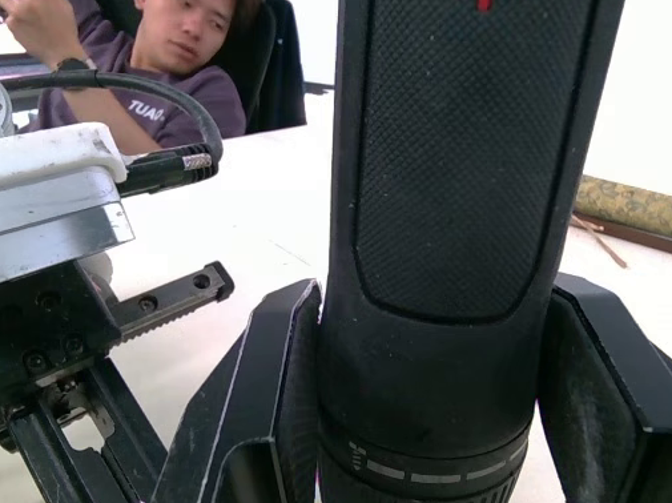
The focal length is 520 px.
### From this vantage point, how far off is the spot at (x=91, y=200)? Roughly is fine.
Along the camera's viewing axis, the spot at (x=91, y=200) is 10 cm out.

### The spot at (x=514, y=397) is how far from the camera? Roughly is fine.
From where the picture was taken, the spot at (x=514, y=397) is about 8 cm away.

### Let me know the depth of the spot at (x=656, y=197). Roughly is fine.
The camera depth at the spot at (x=656, y=197) is 48 cm.

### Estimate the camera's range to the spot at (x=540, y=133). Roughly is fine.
The depth of the spot at (x=540, y=133) is 6 cm.

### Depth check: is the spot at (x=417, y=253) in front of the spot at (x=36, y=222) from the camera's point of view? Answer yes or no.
Yes.

